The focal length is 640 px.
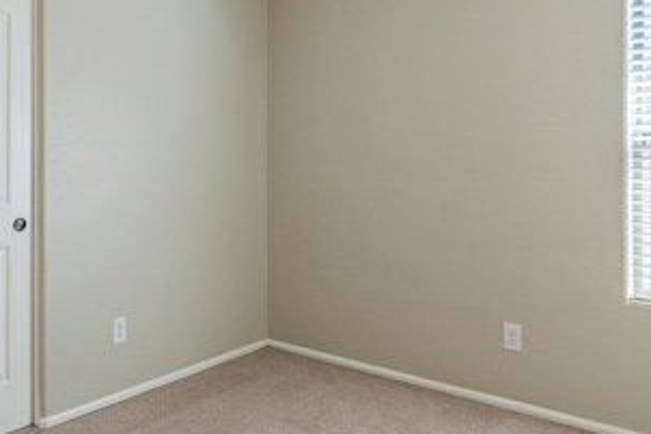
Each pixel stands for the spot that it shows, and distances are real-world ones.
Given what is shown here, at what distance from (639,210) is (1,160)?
2762 millimetres

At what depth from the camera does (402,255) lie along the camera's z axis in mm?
3579

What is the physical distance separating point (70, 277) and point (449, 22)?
226cm

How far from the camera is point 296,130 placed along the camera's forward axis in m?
3.91

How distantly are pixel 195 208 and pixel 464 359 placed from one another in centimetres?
162

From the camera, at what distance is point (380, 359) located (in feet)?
12.2

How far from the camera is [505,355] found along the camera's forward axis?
10.8 ft

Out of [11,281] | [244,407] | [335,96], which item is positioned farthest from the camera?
[335,96]

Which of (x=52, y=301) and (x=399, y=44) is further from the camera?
(x=399, y=44)

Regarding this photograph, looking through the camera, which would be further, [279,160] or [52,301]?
[279,160]

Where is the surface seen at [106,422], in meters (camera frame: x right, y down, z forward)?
(-1.01, 0.93, 2.89)

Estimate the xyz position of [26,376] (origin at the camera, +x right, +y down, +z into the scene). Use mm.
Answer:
(-1345, 713, 2763)

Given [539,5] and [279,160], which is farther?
[279,160]

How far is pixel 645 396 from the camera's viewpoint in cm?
296

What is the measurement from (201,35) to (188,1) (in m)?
0.21

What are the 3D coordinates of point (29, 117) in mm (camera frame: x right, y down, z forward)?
(-1326, -442, 2657)

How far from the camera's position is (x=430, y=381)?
353 cm

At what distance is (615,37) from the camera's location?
2.88 m

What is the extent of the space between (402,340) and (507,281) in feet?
2.25

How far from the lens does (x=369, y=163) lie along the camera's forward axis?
143 inches

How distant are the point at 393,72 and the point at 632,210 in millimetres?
1324

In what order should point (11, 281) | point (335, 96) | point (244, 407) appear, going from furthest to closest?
point (335, 96) > point (244, 407) > point (11, 281)

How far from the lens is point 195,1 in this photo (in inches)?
135
